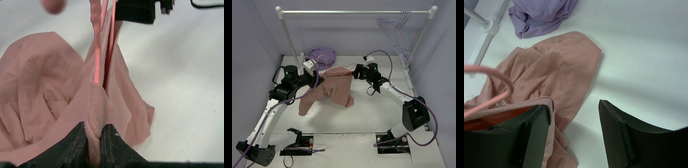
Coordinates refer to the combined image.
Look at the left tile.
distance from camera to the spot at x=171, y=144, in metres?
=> 0.452 m
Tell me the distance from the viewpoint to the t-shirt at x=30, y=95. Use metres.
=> 0.441 m
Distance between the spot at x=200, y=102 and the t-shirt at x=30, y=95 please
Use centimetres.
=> 39.5 cm
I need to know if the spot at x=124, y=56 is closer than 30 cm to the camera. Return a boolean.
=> False
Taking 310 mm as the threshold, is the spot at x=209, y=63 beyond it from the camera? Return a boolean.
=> True
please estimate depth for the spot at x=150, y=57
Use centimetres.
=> 54.7 cm
